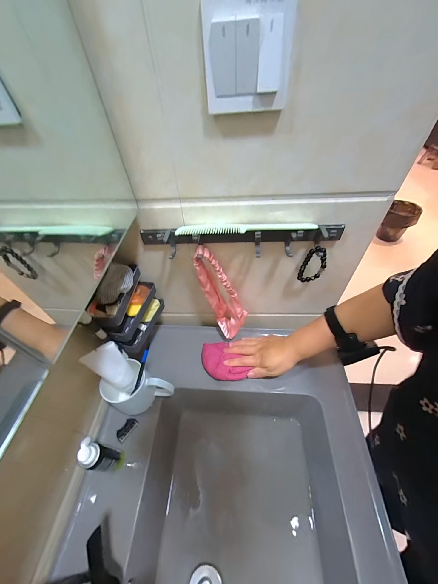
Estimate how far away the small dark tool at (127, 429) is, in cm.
44.7
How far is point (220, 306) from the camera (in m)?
0.458
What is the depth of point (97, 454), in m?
0.355
